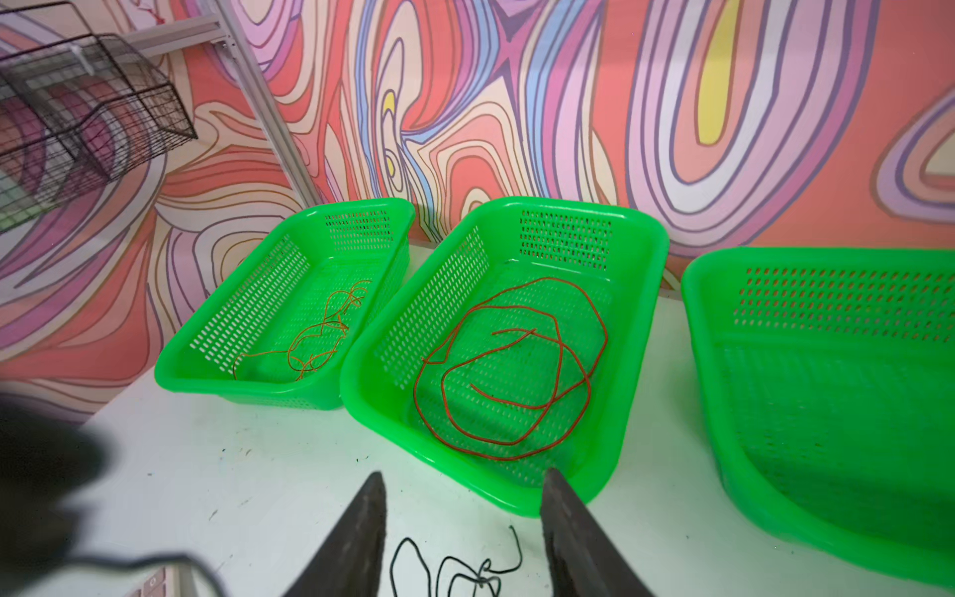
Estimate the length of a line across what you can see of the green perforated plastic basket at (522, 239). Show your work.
True size ≈ 27.0 cm
Edge pixels: (381, 313), (637, 377)
Size in the image = sqrt((637 - 381)^2 + (377 - 313)^2) = 264 px
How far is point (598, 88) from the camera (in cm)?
39.7
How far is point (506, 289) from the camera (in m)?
0.521
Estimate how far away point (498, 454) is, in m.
0.352
